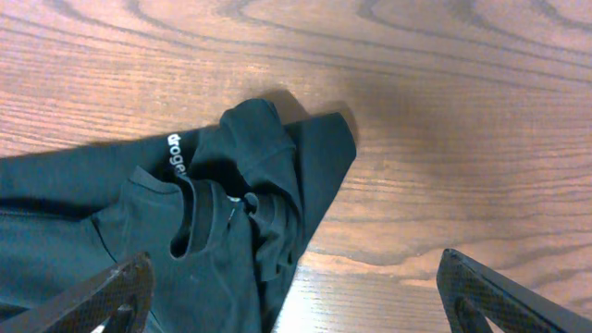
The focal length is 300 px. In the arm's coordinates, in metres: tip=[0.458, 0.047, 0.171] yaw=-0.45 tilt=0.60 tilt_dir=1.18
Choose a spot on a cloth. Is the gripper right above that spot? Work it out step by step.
Cloth: pixel (210, 197)
Spot straight below the gripper: (301, 238)
Gap right in the picture ≈ -0.074 m
Gap up in the picture ≈ 0.033 m
Picture right, in the arm's axes = (cos(yaw), sin(yaw)) = (cos(-0.45), sin(-0.45)) = (0.900, -0.435)
Picture up, in the arm's axes = (-sin(yaw), cos(yaw)) = (0.435, 0.900)
Move = gap right × picture right + gap up × picture up = -0.074 × (0.900, -0.435) + 0.033 × (0.435, 0.900) = (-0.052, 0.062) m
Goal = tip + move = (0.458, 0.047) + (-0.052, 0.062) = (0.406, 0.109) m
Distance to move = √((-0.052)² + 0.062²) = 0.081 m
Lined up (within 0.02 m)? 0.081 ≥ 0.02, so no
